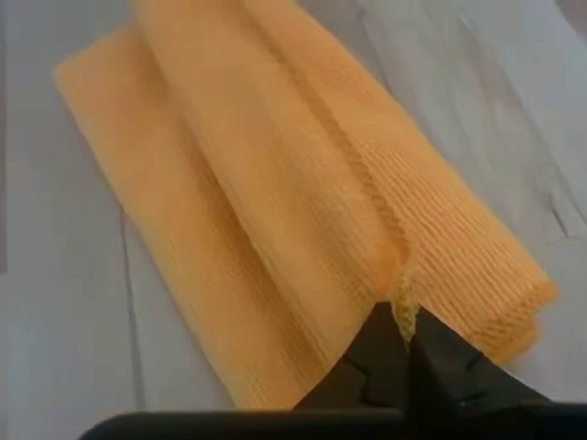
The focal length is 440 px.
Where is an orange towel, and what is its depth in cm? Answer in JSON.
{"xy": [241, 125], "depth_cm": 14.8}
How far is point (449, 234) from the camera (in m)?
0.13
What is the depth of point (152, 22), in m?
0.17
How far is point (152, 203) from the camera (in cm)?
16.3
